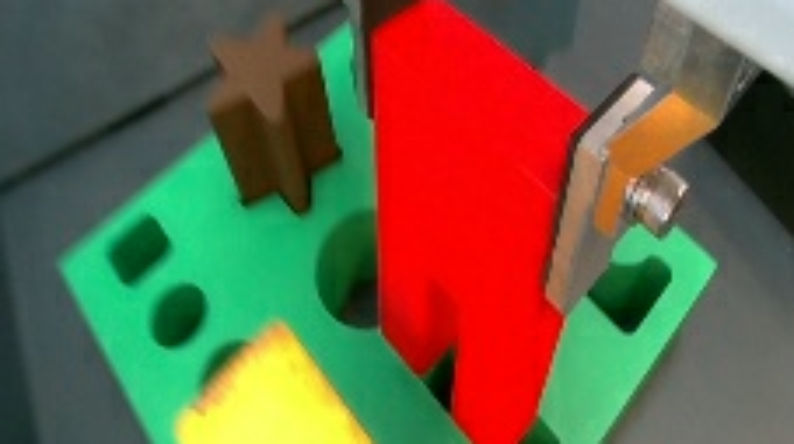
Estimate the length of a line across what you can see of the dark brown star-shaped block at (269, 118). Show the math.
Physical span: about 5.1 cm
Opposite edges: (217, 130), (326, 106)
Span in pixels = sqrt((326 - 217)^2 + (130 - 106)^2) = 112 px
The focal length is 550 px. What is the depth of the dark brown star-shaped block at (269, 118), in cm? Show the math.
Depth = focal length * physical span / span in pixels = 550 * 5.1 / 112 = 25.0 cm
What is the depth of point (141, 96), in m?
0.373
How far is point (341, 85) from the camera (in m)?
0.316
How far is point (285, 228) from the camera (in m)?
0.277
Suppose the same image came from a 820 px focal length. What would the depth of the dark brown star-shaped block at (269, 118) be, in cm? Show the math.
Depth = focal length * physical span / span in pixels = 820 * 5.1 / 112 = 37.3 cm
